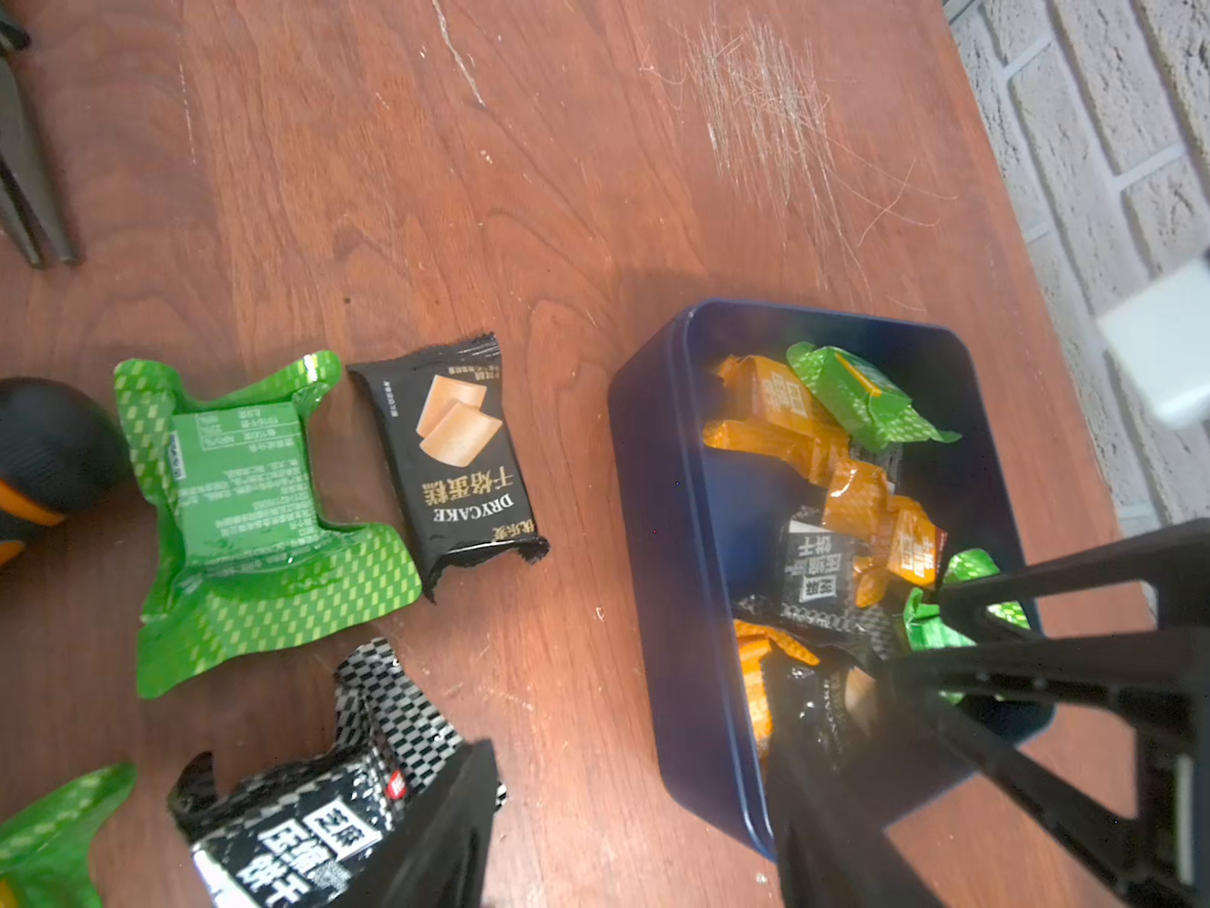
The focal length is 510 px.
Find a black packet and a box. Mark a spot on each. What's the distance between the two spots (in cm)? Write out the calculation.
Black packet: pixel (463, 496), depth ≈ 17.6 cm
Box: pixel (665, 383), depth ≈ 18.9 cm
Offset in the image plane ≈ 8.0 cm
Depth offset = 18.9 - 17.6 = 1.3 cm
Distance = sqrt(offset in the image plane^2 + depth offset^2) = sqrt(8.0^2 + 1.3^2) = 8.1 cm
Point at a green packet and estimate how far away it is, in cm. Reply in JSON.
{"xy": [271, 578], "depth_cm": 14.6}
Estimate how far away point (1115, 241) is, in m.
0.468
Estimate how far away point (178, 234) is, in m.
0.168
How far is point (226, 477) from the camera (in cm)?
14.5
